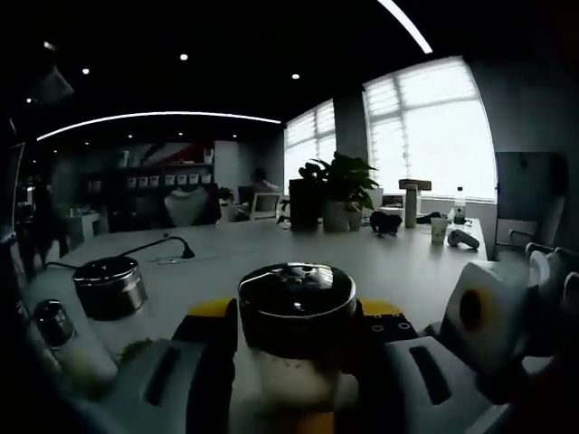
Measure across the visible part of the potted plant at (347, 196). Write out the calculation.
Real size ≈ 31.2 cm
Edge pixels: (332, 161), (359, 222)
Size in the image = √((359 − 332)² + (222 − 161)²) = 67 px
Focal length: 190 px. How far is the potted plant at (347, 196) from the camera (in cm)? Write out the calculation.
Depth = focal length × real size ÷ size in the image = 190 × 31.2 ÷ 67 = 88.5 cm
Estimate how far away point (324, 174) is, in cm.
87.1
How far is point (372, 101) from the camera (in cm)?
230.0
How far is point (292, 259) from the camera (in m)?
0.475
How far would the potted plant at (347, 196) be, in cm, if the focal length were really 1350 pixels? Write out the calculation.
Depth = focal length × real size ÷ size in the image = 1350 × 31.2 ÷ 67 = 628.7 cm
